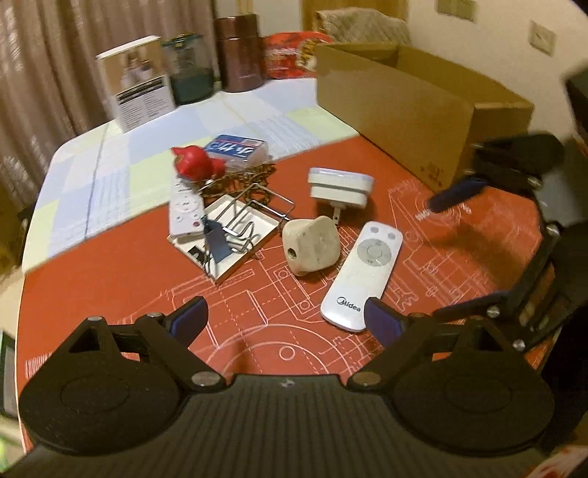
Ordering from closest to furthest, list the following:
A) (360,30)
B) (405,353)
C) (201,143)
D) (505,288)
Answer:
(405,353) → (505,288) → (201,143) → (360,30)

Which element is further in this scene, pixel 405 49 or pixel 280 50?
pixel 280 50

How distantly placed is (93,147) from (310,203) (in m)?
0.500

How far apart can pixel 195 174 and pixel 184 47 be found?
391mm

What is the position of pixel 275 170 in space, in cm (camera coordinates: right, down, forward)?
(-1.5, -8.4, 35.9)

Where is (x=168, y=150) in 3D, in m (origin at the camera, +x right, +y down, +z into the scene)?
(-0.199, -0.140, 0.419)

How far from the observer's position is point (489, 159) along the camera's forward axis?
17.3 cm

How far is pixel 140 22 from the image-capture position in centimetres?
91.8

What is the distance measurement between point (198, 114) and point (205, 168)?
0.935 feet

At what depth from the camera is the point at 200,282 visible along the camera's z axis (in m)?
0.241

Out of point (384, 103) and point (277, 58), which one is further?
point (277, 58)

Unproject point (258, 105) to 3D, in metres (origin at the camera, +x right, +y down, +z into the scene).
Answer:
(-0.059, -0.262, 0.519)

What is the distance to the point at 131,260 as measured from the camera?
10.40 inches

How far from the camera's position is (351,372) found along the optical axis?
0.178m

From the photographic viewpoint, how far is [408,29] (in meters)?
0.797

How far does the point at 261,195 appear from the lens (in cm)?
32.4

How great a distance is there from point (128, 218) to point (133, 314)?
0.145 meters

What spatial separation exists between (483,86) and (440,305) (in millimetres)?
392

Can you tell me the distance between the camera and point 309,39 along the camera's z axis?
57.8 centimetres

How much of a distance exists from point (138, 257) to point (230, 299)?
0.405 feet

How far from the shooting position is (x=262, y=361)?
187 millimetres

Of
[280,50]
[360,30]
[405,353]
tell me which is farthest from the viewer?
[360,30]

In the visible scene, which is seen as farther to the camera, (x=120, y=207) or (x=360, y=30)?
(x=360, y=30)
